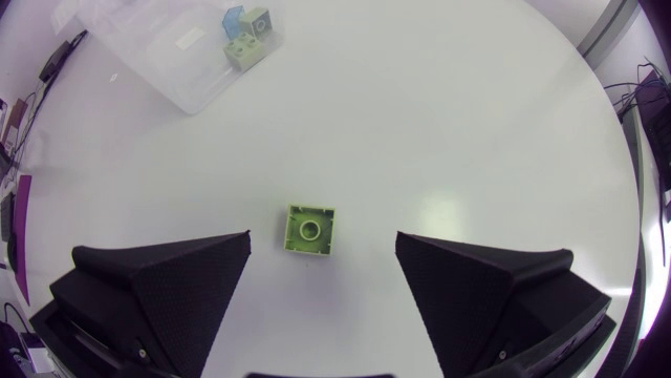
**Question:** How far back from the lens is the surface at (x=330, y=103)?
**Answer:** 0.21 metres.

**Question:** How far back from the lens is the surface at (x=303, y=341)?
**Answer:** 0.15 metres.

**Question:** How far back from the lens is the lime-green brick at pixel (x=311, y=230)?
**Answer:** 0.16 metres.

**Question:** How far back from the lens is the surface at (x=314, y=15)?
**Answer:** 0.25 metres.

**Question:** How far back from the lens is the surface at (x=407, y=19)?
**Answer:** 0.24 metres.

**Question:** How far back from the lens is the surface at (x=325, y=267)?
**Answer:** 0.17 metres.

